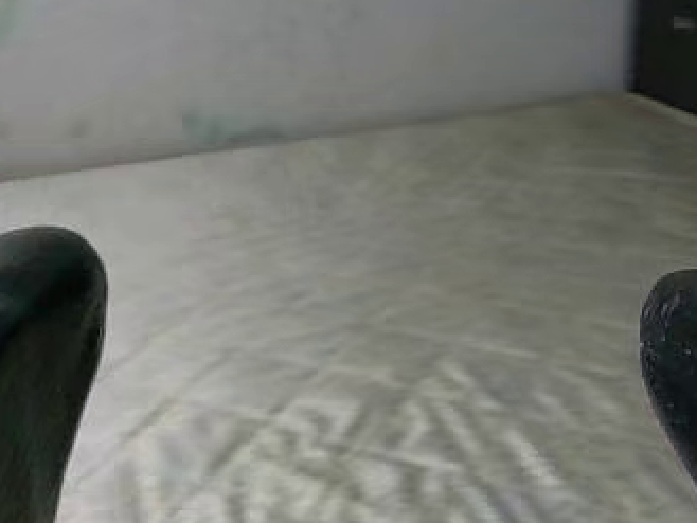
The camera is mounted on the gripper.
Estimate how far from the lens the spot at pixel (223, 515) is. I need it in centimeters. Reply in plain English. Along the camera's viewing axis, the spot at pixel (223, 515) is 66 centimeters out.
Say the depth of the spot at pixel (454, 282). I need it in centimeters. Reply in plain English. Relative to the camera, the spot at pixel (454, 282) sits at a depth of 99 centimeters.
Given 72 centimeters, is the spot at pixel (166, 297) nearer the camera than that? no
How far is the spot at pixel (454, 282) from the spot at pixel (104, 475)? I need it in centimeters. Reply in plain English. The estimated distance from the spot at pixel (104, 475) to the spot at pixel (454, 282) is 45 centimeters.
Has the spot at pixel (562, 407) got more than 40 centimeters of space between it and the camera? yes
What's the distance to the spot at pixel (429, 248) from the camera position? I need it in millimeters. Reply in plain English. The distance between the lens and the spot at pixel (429, 248) is 1077 millimeters.
